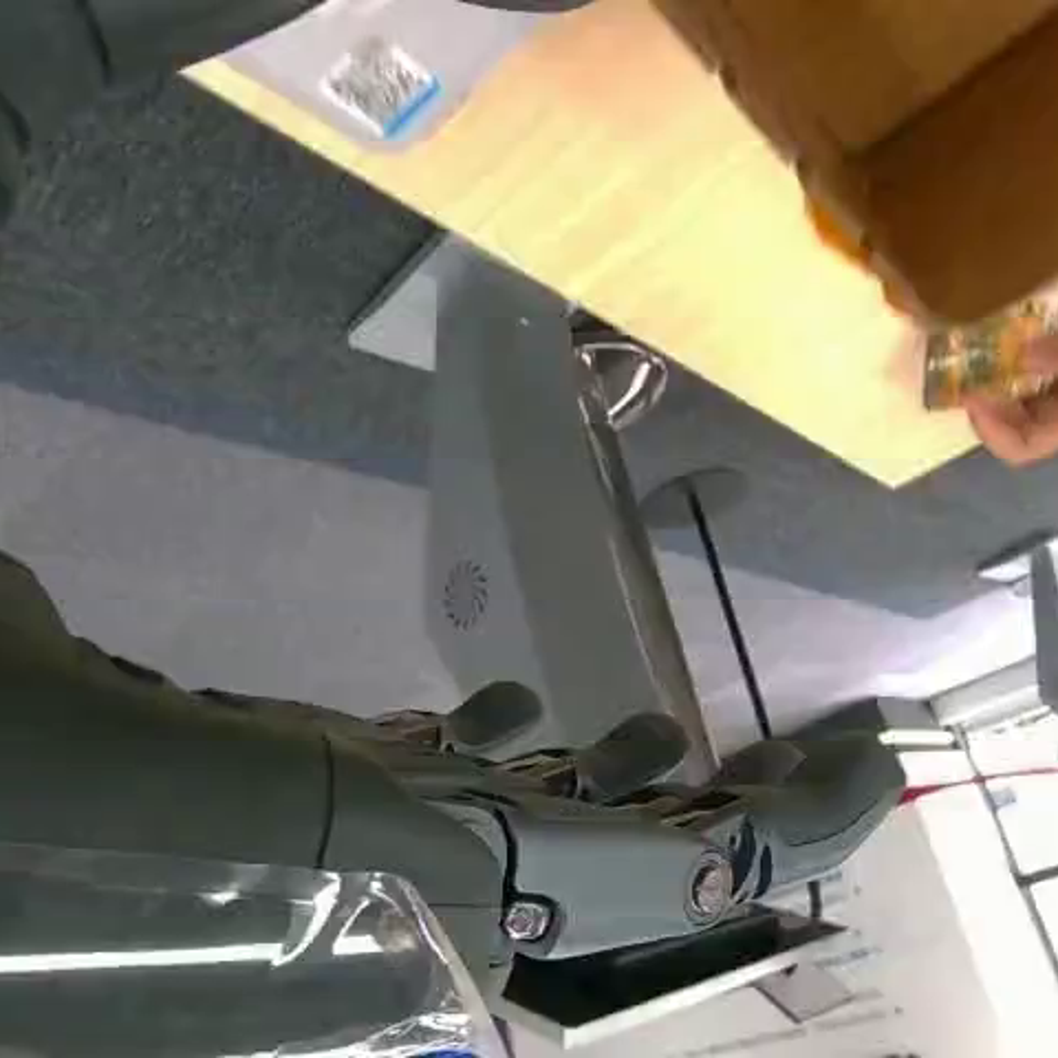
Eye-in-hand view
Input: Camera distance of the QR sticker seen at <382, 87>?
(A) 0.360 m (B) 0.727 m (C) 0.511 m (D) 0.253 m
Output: D
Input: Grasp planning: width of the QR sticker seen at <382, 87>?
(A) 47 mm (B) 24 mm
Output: B
